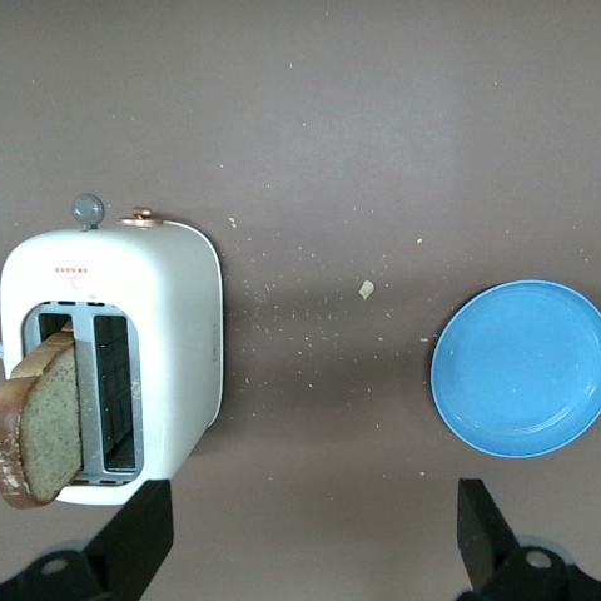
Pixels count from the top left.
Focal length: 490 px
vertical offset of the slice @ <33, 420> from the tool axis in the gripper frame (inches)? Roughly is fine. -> 1 down
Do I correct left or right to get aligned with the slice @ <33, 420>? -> left
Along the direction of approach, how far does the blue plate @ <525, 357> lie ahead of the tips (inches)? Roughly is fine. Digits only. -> 14
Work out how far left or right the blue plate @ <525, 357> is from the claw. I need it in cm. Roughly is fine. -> 20 to the right
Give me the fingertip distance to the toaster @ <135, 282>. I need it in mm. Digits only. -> 253
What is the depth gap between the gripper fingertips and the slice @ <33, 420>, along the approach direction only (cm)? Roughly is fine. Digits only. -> 15
